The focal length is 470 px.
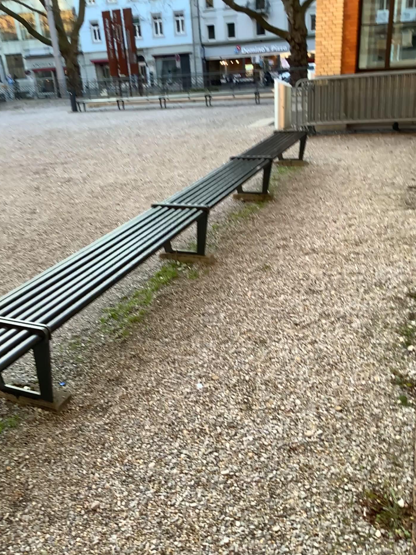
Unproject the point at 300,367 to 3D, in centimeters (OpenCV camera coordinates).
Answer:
(51, 49, 257)

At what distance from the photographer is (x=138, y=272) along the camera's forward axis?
12.9 ft

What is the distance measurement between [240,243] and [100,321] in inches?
65.9

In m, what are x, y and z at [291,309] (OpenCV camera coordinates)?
(0.56, 0.22, 3.15)

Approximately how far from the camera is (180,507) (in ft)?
5.96

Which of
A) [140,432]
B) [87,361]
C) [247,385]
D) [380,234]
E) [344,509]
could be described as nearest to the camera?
[344,509]

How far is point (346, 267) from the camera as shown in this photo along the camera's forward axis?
367cm

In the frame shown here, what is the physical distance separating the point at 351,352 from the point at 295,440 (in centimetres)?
77

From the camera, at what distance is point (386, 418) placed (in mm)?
2189

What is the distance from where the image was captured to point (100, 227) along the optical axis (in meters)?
4.87

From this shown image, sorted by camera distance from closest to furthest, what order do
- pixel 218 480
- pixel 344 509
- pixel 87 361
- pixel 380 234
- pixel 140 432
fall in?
pixel 344 509 < pixel 218 480 < pixel 140 432 < pixel 87 361 < pixel 380 234

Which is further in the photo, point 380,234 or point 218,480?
point 380,234

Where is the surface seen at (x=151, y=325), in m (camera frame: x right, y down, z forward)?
(-0.37, 0.32, 3.12)

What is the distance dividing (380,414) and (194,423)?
0.88 meters

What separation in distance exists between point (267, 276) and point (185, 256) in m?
0.87

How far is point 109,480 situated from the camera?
196 centimetres

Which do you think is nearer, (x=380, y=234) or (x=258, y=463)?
(x=258, y=463)

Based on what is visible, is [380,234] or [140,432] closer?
[140,432]

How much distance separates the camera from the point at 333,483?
188cm

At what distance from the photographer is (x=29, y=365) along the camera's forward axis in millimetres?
2738

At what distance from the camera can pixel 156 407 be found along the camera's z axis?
2367 millimetres

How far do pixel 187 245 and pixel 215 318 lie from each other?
1488 mm

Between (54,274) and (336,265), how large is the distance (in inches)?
85.1
